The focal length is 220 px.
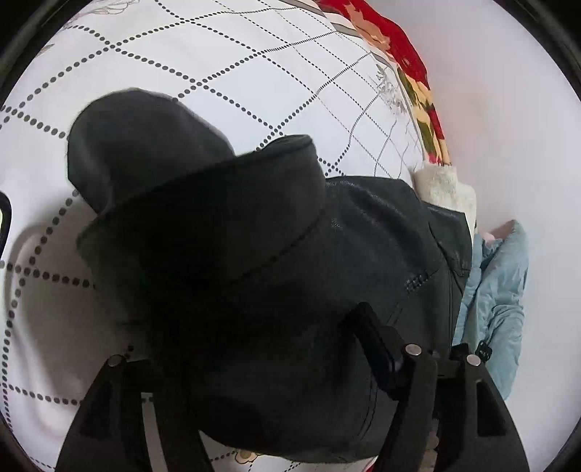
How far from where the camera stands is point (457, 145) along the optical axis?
31.39 inches

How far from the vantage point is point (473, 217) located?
365 mm

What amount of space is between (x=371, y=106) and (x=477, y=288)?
80.5 cm

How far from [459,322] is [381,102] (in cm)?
74.5

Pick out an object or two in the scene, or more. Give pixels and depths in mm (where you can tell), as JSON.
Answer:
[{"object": "black leather-look jacket", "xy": [291, 272]}, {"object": "light blue garment", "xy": [501, 291]}, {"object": "white quilt", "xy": [218, 73], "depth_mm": 95}, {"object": "red floral blanket", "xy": [418, 84], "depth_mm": 526}]

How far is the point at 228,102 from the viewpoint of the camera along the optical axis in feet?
0.34

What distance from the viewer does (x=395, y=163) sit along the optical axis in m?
0.27

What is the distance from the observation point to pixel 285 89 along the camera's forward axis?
5.14 inches

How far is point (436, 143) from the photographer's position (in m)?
0.59

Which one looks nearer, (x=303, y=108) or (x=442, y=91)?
(x=303, y=108)

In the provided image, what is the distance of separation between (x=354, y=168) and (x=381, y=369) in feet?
0.56

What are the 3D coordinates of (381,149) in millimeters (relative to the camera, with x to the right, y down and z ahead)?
(107, -118, 236)

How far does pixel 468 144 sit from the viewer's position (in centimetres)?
75.0

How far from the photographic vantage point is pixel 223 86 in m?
0.10

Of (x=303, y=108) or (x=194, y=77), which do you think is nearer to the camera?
(x=194, y=77)

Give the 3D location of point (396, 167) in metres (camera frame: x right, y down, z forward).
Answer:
(0.144, -0.111, 0.271)

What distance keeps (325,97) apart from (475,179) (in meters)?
1.12
